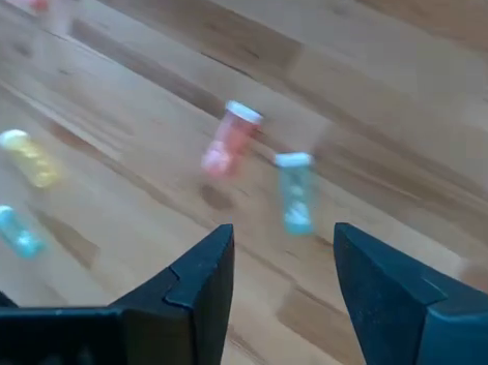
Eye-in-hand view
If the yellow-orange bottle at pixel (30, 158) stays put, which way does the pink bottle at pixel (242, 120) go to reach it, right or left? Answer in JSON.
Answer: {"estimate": "left"}
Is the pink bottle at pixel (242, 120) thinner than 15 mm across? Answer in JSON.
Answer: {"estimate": false}
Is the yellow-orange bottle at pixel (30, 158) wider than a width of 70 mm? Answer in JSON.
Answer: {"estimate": false}
